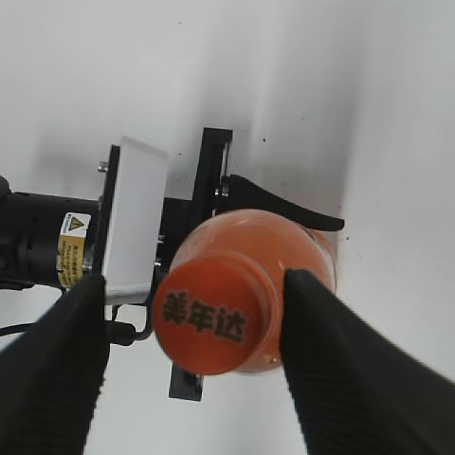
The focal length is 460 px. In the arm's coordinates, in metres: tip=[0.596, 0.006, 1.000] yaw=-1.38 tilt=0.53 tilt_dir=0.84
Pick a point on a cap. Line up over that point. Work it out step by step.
Cap: pixel (205, 318)
Where the gripper would land: (195, 310)
Gap right in the image ~ 0.004 m
Gap up in the image ~ 0.000 m
Image right, in the arm's axes = (cos(yaw), sin(yaw)) = (cos(-1.38), sin(-1.38)) = (0.190, -0.982)
Image up, in the arm's axes = (-sin(yaw), cos(yaw)) = (0.982, 0.190)
Move = gap right * image right + gap up * image up = 0.004 * (0.190, -0.982) + 0.000 * (0.982, 0.190) = (0.001, -0.004) m
Goal = tip + move = (0.596, 0.006) + (0.001, -0.004) = (0.597, 0.002) m
Distance to move = sqrt(0.001**2 + (-0.004)**2) = 0.004 m
Lined up before the move (within 0.02 m)? 0.004 < 0.02, so yes
